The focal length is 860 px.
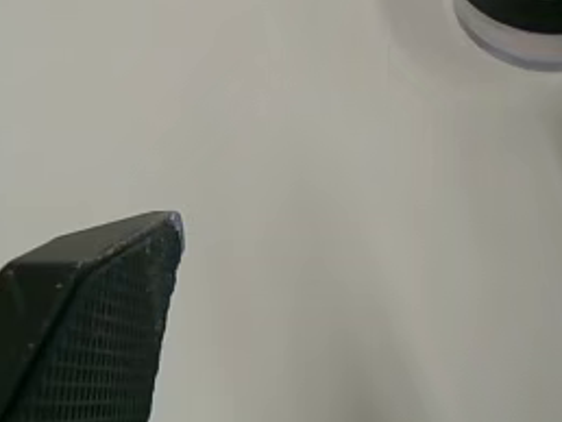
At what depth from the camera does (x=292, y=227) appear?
0.193 metres

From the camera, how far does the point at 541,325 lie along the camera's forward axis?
0.168 m

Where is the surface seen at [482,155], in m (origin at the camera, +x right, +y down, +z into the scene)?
(0.046, -0.013, 0.192)

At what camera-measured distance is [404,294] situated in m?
0.179

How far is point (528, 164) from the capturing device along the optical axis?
18.8 cm

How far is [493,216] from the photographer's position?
184 millimetres

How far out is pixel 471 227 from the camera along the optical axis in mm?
183

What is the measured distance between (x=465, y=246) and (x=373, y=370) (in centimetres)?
3.3

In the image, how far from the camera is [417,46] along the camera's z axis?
0.212 metres

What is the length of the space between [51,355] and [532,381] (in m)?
0.117

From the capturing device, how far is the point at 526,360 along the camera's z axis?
16.6 centimetres

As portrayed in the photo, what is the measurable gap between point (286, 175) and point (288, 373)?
48 mm

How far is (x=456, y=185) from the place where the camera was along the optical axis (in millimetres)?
190

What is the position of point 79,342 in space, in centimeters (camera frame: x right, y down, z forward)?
(-1.6, 1.1, 7.4)

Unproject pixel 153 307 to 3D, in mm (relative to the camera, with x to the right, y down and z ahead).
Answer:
(-14, 10, 96)
